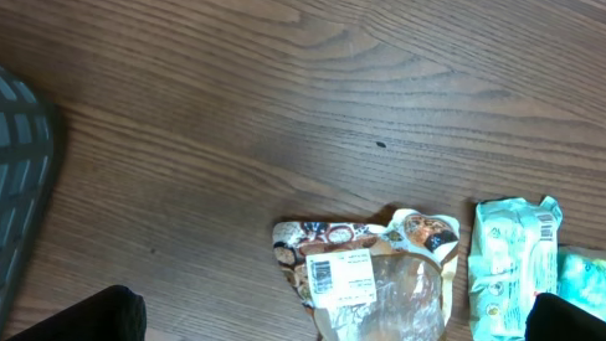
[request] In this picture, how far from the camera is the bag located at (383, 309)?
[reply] Maybe 0.307 metres.
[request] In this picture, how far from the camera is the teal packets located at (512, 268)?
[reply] Maybe 0.321 metres.
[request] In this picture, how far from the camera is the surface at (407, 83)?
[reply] Maybe 0.325 metres.
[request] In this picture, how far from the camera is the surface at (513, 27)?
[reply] Maybe 0.321 metres.
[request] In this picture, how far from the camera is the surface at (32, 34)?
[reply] Maybe 0.316 metres.
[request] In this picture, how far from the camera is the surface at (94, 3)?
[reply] Maybe 0.313 metres.
